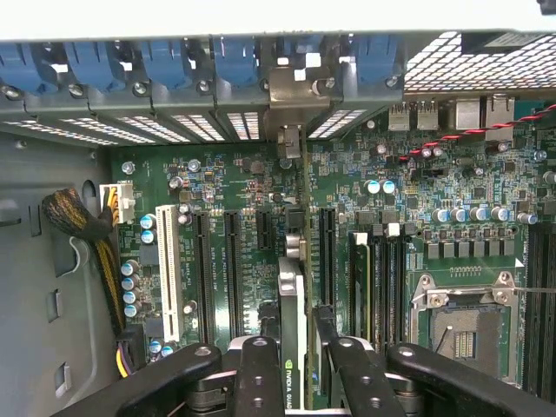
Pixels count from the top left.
Does the point at [170, 141] fall at a range of less than 4 inches from the camera? Write 1 for yes and 0 for no.
Answer: 0
Find the green motherboard and give the pixel.
Answer: [235, 187]
